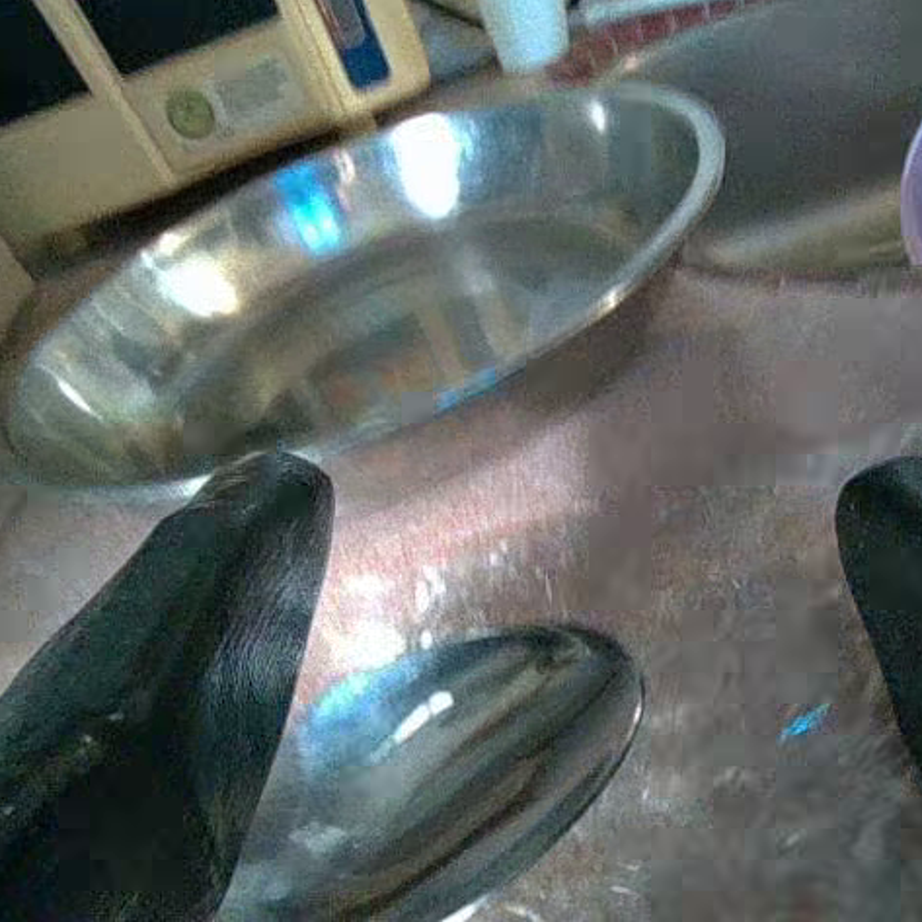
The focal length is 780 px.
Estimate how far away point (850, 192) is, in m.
0.45
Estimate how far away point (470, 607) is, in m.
0.14
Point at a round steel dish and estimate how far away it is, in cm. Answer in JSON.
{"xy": [367, 287], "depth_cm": 23.6}
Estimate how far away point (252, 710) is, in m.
0.07
